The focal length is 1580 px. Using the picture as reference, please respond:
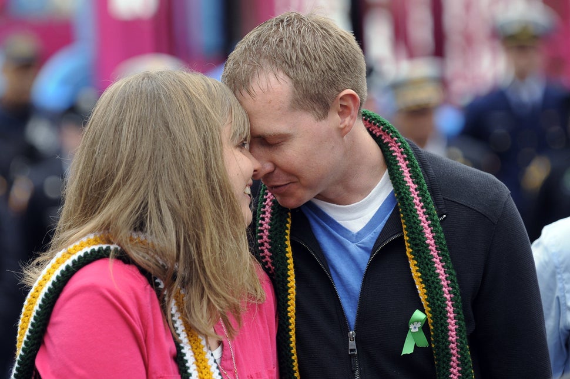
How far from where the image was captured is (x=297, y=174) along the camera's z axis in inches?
202

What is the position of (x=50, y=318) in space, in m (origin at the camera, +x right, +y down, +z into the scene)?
(-0.60, 0.33, 4.07)

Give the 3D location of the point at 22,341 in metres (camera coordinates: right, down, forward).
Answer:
(-0.70, 0.40, 4.20)

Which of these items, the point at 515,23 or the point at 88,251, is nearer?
the point at 88,251

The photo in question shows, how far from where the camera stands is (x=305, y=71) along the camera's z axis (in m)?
5.08

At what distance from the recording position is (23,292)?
10523 millimetres

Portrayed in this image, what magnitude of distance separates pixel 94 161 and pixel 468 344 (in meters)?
1.40

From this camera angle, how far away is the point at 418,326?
4.96m

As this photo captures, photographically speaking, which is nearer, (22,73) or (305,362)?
(305,362)

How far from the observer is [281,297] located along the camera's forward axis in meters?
5.09

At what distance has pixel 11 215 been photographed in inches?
437

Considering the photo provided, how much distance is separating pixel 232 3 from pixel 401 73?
434 centimetres

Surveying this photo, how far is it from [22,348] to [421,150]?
6.07 feet

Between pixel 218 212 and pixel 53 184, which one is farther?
pixel 53 184

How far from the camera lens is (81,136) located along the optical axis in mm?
4680

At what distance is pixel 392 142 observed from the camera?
17.8 feet

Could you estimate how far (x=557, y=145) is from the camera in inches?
512

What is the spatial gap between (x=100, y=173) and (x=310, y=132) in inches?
39.4

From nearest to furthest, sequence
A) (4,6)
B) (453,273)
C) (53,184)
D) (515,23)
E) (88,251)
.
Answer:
(88,251)
(453,273)
(53,184)
(515,23)
(4,6)

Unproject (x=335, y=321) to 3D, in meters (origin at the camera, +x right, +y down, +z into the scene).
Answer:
(0.16, 0.42, 5.06)

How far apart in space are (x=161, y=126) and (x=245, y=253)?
0.53m

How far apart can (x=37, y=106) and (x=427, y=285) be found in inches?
454

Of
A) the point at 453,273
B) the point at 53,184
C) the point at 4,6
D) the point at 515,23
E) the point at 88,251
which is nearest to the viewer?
the point at 88,251
